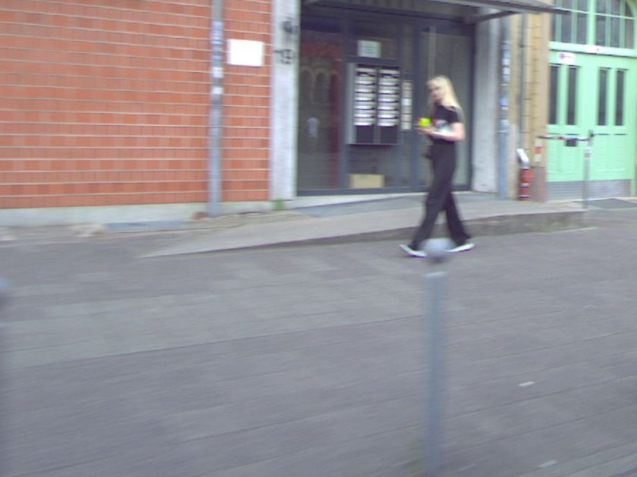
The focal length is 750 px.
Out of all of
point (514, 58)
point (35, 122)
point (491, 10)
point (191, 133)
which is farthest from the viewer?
point (514, 58)

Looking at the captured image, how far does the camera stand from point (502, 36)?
1069 centimetres

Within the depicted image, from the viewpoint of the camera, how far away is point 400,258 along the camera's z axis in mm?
7037

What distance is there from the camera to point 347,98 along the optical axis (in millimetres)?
10218

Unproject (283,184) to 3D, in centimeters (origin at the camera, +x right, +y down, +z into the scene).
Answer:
(-51, -80, 1172)

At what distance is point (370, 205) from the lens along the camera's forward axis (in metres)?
9.45

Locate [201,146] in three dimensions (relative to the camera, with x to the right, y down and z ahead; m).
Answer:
(-1.37, -1.06, 9.17)

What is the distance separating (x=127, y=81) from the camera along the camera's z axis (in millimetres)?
8719

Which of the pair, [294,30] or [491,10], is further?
[491,10]

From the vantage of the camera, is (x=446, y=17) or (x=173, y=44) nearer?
(x=173, y=44)

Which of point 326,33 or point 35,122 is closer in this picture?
point 35,122

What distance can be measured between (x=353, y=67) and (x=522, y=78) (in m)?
2.82

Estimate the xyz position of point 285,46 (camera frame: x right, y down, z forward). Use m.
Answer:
(-0.40, -2.31, 9.39)

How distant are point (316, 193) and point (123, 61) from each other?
2.97 m

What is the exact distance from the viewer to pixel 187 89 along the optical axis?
29.6 ft

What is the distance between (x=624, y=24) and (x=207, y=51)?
309 inches

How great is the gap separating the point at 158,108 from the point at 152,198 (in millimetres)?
999

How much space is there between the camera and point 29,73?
8.31 m

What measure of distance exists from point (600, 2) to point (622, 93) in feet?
5.86

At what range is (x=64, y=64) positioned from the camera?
842cm

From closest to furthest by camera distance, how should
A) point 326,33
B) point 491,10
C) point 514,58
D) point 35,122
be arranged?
point 35,122
point 491,10
point 514,58
point 326,33

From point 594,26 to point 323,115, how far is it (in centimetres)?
567

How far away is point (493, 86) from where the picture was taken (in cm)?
1082
